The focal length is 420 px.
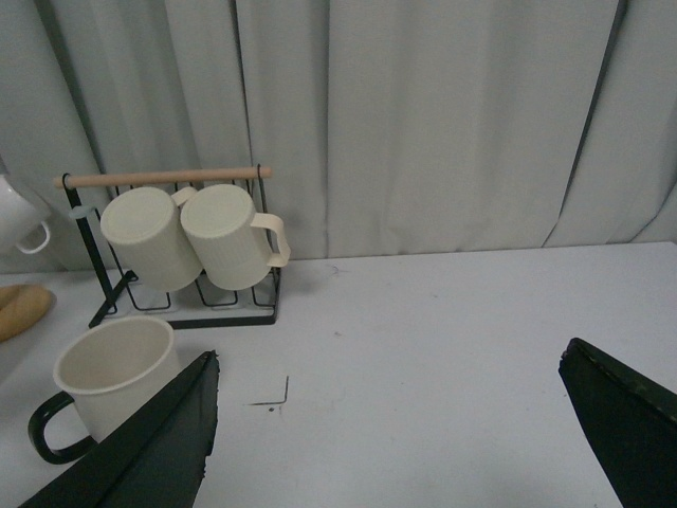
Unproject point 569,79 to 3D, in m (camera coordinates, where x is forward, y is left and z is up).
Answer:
(0.501, -0.277, 0.215)

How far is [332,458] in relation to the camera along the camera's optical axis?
1.184 ft

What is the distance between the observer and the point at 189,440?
8.3 centimetres

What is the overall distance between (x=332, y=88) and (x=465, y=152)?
19.5cm

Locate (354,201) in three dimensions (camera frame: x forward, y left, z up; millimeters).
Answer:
(579, -22, 79)

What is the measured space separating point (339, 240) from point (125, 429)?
0.555 meters

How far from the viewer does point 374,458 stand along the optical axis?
0.360 m

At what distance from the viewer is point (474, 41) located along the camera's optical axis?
479 mm

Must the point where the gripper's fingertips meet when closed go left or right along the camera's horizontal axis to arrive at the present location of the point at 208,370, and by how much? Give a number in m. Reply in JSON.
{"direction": "left", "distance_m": 0.037}

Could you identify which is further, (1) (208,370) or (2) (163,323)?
(2) (163,323)

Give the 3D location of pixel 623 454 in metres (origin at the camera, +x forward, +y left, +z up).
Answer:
(0.081, -0.055, -0.038)

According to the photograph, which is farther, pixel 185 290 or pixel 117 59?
pixel 185 290

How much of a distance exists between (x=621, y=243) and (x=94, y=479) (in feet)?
2.558

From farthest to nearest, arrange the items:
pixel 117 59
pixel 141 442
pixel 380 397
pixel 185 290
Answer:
pixel 185 290 → pixel 117 59 → pixel 380 397 → pixel 141 442

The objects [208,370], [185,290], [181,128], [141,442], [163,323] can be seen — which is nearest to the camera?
[141,442]

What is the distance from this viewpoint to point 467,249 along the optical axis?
651mm

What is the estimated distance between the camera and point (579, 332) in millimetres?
493

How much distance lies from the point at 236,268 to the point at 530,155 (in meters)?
0.408

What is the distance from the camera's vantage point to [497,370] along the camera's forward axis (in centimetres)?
44.4

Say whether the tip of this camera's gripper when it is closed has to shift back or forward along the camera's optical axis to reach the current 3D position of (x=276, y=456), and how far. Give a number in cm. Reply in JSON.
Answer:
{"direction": "forward", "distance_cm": 26.4}

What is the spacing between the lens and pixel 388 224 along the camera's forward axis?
0.614m

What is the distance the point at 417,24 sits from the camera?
1.520 feet

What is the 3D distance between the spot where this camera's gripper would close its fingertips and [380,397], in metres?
0.338

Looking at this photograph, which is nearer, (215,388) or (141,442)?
(141,442)

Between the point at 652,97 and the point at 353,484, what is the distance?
0.562 meters

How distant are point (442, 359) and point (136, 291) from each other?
1.316 ft

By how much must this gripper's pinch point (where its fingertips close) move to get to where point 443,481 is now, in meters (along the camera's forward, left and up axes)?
(0.241, -0.078, -0.159)
